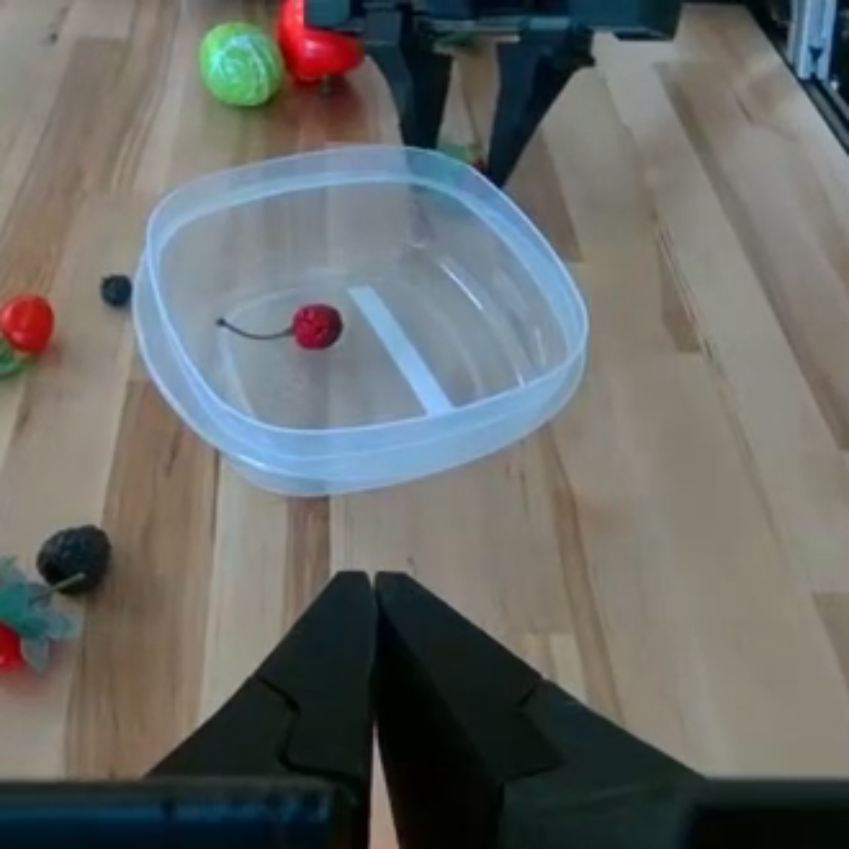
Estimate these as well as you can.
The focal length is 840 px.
the red cherry @ (315, 328) forward offset from the fingertips along the tool axis (cm)	27.7
sideways offset of the red cherry @ (315, 328) from fingertips (cm)	left: 0.9
